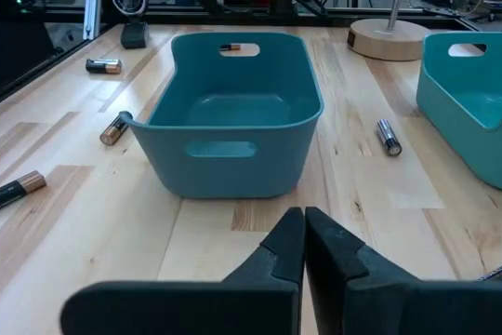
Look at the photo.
### If you're looking at the silver-and-black battery at (393, 149) in the image and want to look at the small cylinder at (19, 187) next, which way do you shift your gaze, left or right?
Left.

### A crop window is centered on the small cylinder at (19, 187). To re-center it on the silver-and-black battery at (393, 149), which way should it slide, right or left?
Right.

